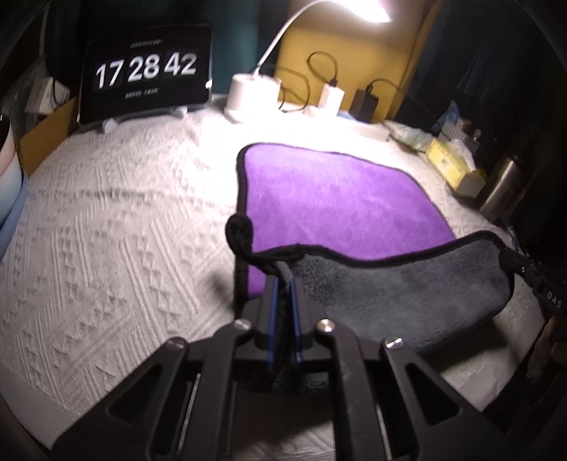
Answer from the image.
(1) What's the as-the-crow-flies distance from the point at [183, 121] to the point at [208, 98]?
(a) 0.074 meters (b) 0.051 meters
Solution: (a) 0.074 meters
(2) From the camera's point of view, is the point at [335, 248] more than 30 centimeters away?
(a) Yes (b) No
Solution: (b) No
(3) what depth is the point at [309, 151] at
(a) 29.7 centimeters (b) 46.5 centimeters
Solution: (a) 29.7 centimeters
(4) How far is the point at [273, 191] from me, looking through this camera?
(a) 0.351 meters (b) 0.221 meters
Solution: (b) 0.221 meters
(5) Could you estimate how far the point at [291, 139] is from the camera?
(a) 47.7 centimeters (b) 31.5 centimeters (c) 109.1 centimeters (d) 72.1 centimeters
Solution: (b) 31.5 centimeters
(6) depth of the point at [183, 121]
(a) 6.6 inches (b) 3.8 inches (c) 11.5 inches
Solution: (c) 11.5 inches
